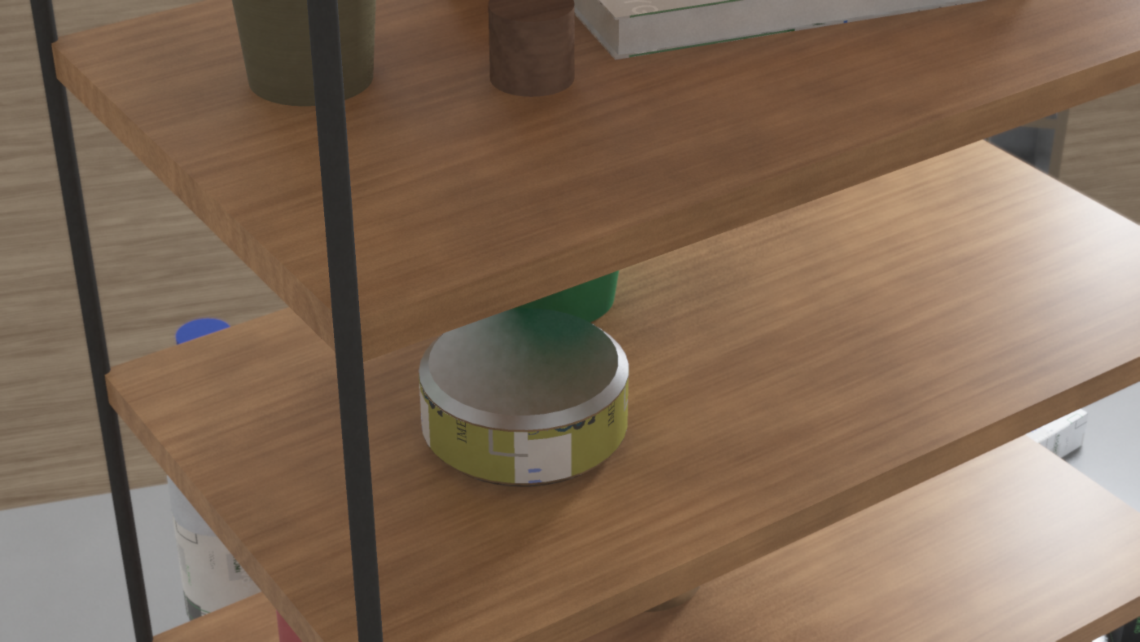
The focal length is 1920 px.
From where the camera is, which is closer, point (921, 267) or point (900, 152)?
point (900, 152)

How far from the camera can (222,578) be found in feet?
3.58

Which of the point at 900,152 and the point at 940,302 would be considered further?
the point at 940,302

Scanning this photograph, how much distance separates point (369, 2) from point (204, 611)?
0.52 meters

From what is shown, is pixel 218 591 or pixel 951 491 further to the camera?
pixel 218 591

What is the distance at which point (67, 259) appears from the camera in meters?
3.00

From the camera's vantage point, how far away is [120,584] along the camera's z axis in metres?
1.21

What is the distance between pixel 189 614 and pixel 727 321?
1.397 ft

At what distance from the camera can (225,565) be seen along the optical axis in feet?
3.56

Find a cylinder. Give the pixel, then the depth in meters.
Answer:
[532, 46], 0.696 meters

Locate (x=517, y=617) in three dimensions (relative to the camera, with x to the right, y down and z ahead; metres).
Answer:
(-0.019, 0.108, 0.702)

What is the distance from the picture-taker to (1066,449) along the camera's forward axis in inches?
52.04

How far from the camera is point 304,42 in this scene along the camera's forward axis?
26.94 inches

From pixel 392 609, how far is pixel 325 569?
0.114ft

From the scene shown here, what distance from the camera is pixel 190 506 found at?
41.95 inches

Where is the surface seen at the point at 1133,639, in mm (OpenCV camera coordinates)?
(337, 191, 1150)

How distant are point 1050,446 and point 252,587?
1.806 feet

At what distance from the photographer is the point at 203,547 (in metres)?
1.08
